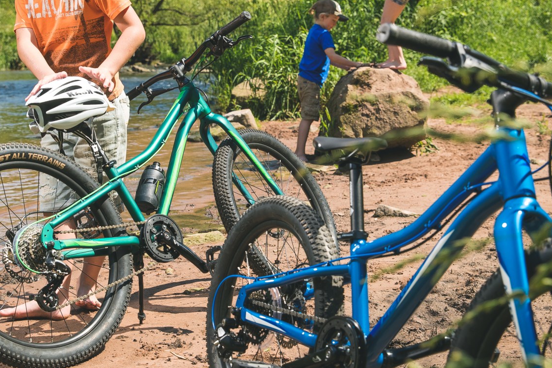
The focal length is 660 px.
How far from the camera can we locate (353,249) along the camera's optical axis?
215cm

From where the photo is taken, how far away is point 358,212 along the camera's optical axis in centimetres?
219

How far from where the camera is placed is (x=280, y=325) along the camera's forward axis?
2.35m

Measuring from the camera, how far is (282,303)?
2.44 meters

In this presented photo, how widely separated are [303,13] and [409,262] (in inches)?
450

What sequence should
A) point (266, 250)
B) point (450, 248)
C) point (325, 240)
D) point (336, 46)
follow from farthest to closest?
point (336, 46) → point (266, 250) → point (325, 240) → point (450, 248)

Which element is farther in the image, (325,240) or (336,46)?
(336,46)

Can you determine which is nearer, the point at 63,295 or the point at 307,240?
the point at 307,240

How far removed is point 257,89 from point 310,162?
152 inches

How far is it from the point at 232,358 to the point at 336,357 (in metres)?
0.60

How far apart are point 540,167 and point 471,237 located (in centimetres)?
27

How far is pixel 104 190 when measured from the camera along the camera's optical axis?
10.3ft

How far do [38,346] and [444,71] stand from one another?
7.10 feet

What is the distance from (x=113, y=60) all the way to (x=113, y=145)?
51 cm

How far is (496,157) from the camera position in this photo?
1.70m

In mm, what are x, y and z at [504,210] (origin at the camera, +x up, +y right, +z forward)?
(-62, 552, 1668)

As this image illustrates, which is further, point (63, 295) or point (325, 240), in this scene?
point (63, 295)

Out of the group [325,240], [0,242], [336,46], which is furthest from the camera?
[336,46]

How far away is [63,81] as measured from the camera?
303 cm

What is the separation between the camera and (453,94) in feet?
34.5

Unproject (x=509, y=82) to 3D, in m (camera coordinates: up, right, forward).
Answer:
(0.25, 0.56, 1.64)

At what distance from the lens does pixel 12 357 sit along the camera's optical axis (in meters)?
2.77

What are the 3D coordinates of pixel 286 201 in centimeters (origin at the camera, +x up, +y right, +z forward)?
(-6, 4, 241)
